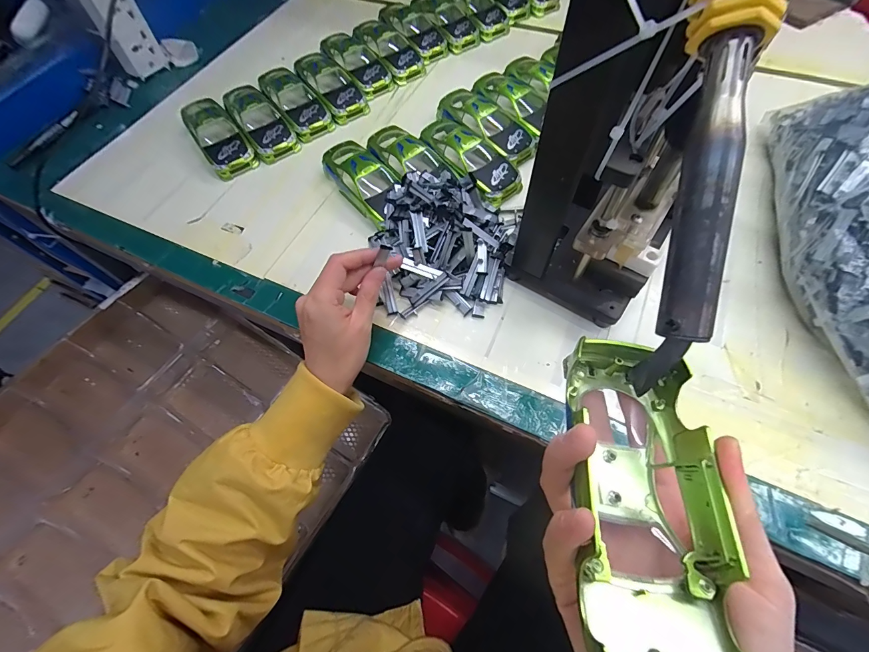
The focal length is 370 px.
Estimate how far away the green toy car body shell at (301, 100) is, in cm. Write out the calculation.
Opposite edges: (270, 70), (320, 135)
Actual span ~ 10.3 cm
Apparent span = sqrt((320 - 270)**2 + (135 - 70)**2) = 82 px
Depth = focal length * actual span / apparent span = 370 * 10.3 / 82 = 46.5 cm
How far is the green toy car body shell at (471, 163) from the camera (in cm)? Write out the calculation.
Opposite edges: (435, 119), (512, 196)
Actual span ~ 11.7 cm
Apparent span = sqrt((512 - 435)**2 + (196 - 119)**2) = 109 px
Depth = focal length * actual span / apparent span = 370 * 11.7 / 109 = 39.7 cm
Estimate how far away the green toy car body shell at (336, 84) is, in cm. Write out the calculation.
Opposite edges: (307, 54), (357, 117)
Actual span ~ 10.4 cm
Apparent span = sqrt((357 - 307)**2 + (117 - 54)**2) = 80 px
Depth = focal length * actual span / apparent span = 370 * 10.4 / 80 = 48.1 cm
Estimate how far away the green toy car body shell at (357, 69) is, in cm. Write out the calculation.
Opposite edges: (330, 35), (386, 92)
Actual span ~ 10.6 cm
Apparent span = sqrt((386 - 330)**2 + (92 - 35)**2) = 80 px
Depth = focal length * actual span / apparent span = 370 * 10.6 / 80 = 49.0 cm
